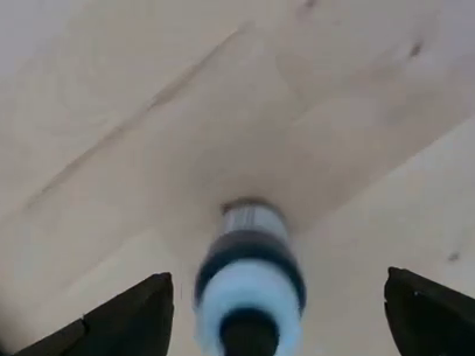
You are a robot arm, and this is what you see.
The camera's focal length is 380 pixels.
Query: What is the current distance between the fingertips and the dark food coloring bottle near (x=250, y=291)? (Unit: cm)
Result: approximately 1.0 cm
